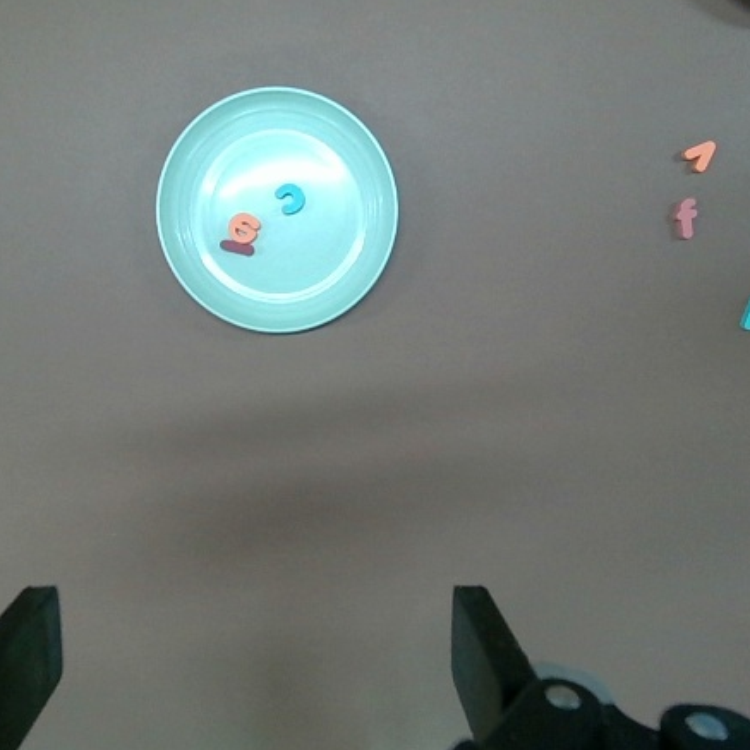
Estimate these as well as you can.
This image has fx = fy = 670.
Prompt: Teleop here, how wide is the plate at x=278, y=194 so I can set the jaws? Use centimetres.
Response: 20 centimetres.

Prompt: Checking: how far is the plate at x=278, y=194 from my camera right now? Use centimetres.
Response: 56 centimetres.

